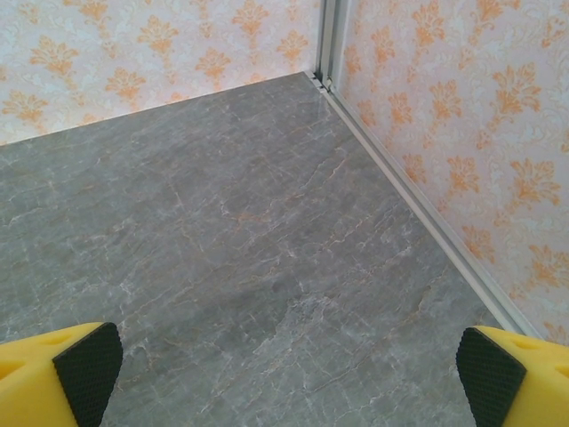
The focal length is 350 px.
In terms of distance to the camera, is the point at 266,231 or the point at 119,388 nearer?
the point at 119,388

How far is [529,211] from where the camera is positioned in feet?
1.194

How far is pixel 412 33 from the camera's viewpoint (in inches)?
17.33

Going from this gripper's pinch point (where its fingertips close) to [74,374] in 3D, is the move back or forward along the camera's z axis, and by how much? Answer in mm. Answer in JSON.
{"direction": "back", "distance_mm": 17}

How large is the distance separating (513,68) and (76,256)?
50.8 cm

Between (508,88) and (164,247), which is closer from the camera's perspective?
(508,88)

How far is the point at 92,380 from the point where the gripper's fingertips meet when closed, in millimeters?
49

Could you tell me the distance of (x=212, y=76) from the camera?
0.586 metres

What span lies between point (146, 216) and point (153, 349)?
166 millimetres

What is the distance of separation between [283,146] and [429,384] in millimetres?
349

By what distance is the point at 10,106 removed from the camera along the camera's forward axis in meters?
0.491

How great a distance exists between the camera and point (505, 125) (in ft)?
1.178

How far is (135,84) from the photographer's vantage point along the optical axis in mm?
541

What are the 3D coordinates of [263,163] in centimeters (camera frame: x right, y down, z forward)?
(-3.5, -6.7, 49.2)

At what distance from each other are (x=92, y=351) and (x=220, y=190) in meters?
0.388

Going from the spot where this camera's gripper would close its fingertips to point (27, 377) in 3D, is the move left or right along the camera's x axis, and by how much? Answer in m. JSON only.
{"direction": "left", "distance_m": 0.049}

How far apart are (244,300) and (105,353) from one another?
293 mm

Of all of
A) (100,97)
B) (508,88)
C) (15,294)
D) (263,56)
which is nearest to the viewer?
(508,88)

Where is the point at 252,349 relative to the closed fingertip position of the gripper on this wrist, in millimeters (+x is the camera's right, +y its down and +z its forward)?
(-36, 103, 252)

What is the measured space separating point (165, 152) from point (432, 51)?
37.9 cm

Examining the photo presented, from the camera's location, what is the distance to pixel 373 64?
21.20 inches

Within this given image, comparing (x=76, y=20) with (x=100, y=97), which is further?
(x=100, y=97)

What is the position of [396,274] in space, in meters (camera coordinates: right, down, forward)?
(0.124, 0.073, 0.395)

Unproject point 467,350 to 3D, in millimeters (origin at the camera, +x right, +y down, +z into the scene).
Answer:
(46, 36, 89)

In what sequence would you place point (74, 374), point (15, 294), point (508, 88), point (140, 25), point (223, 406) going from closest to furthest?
1. point (74, 374)
2. point (223, 406)
3. point (508, 88)
4. point (15, 294)
5. point (140, 25)

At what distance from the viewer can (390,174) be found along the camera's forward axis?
0.484 meters

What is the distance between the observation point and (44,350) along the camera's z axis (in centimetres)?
7.4
